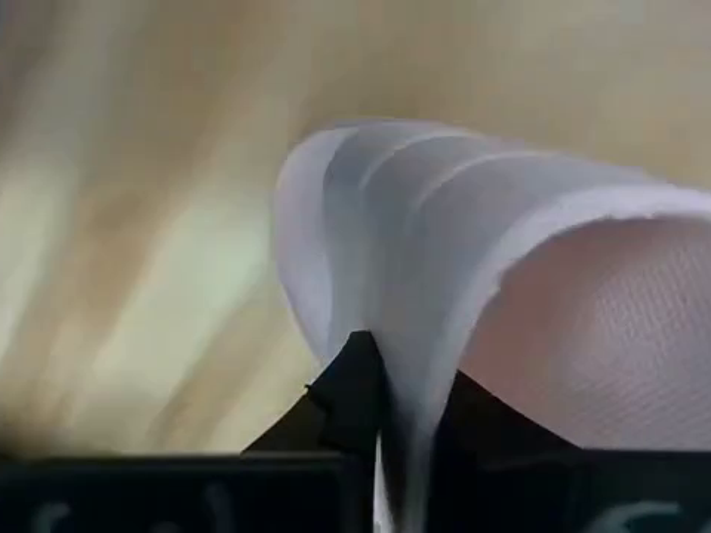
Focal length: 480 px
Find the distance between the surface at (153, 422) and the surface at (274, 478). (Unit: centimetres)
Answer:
28.8 cm
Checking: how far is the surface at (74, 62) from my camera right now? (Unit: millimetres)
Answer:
176 mm
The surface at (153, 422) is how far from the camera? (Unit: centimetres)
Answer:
28.5 cm
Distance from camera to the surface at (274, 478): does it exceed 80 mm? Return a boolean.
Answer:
false
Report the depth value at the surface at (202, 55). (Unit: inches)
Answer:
7.0 in
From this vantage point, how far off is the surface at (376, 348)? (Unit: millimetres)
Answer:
95 mm
